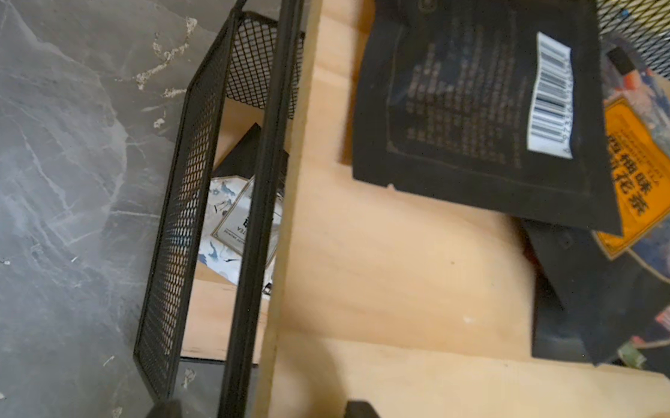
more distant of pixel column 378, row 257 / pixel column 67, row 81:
Pixel column 67, row 81.
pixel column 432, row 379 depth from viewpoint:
0.119 meters.
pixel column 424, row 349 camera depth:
0.119 meters.
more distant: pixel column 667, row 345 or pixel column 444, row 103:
Pixel column 667, row 345.
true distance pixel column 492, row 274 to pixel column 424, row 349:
0.034 meters.
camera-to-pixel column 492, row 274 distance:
0.137 meters.
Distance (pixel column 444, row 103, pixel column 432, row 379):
0.073 meters.
